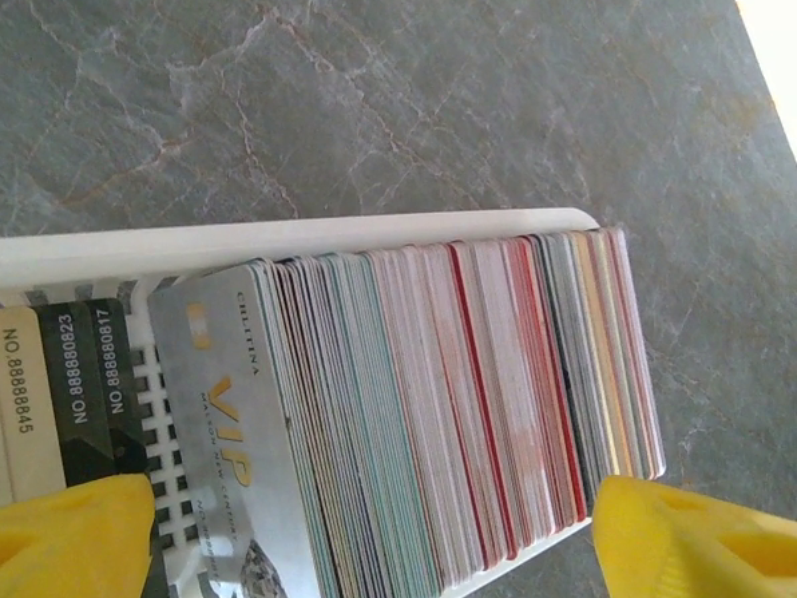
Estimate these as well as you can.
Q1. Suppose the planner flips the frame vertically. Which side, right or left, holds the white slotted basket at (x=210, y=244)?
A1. left

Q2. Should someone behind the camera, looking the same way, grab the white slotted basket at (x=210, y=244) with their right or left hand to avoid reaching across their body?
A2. left

